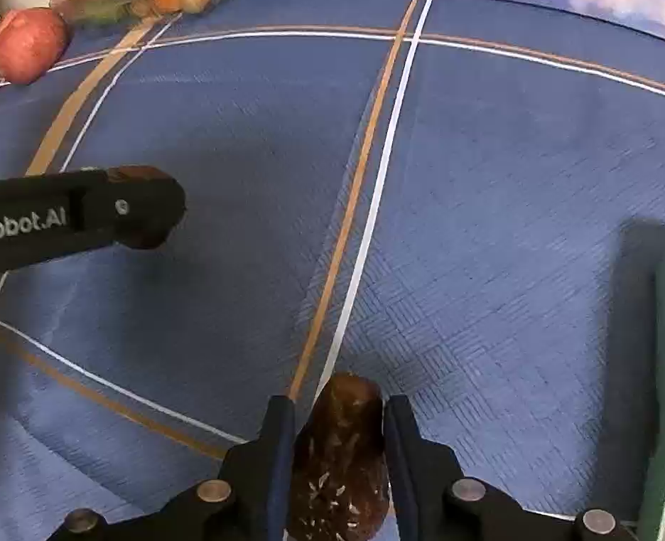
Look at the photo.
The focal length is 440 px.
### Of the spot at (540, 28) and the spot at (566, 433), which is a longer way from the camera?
The spot at (540, 28)

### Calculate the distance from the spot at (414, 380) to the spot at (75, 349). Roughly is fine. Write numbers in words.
Fifteen centimetres

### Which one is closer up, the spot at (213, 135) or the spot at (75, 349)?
The spot at (75, 349)

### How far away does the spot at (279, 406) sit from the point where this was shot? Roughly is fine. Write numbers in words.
Eleven centimetres

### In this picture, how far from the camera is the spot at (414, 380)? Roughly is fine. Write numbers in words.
Fifteen centimetres

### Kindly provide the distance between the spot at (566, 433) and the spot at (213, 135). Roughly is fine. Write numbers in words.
Twenty-one centimetres

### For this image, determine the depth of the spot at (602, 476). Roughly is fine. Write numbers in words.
Twelve centimetres

